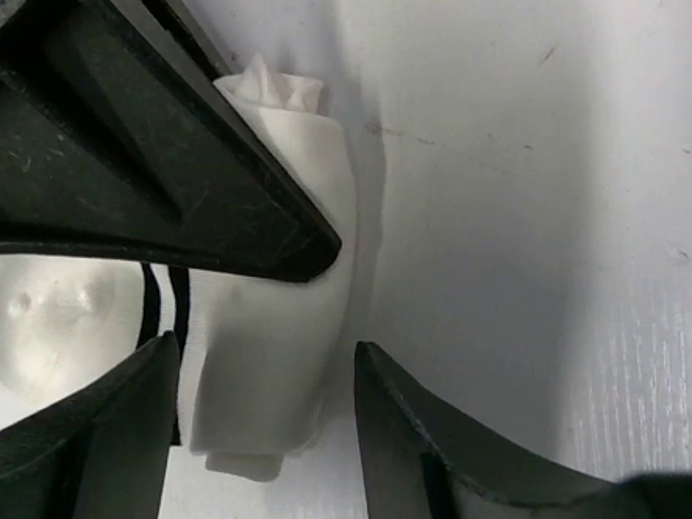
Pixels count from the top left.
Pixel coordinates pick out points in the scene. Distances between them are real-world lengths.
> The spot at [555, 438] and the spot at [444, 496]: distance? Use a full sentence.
The actual distance between the spot at [555, 438] and the spot at [444, 496] is close to 8.2 centimeters.
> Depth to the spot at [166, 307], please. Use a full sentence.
The spot at [166, 307] lies at roughly 17.0 centimeters from the camera.
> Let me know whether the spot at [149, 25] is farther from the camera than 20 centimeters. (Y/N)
N
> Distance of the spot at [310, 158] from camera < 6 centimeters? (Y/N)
N
